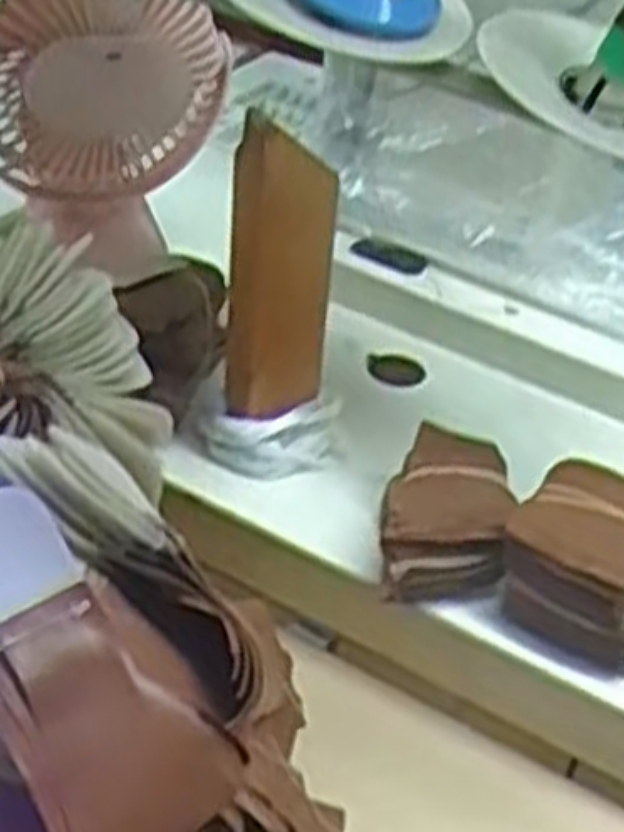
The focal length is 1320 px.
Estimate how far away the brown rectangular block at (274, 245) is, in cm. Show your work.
Opposite edges: (262, 112), (252, 420)
Actual span ≈ 14.9 cm
Span in the image = √((262 − 252)² + (420 − 112)²) = 308 px
Depth = focal length × actual span / span in the image = 1320 × 14.9 / 308 = 63.9 cm
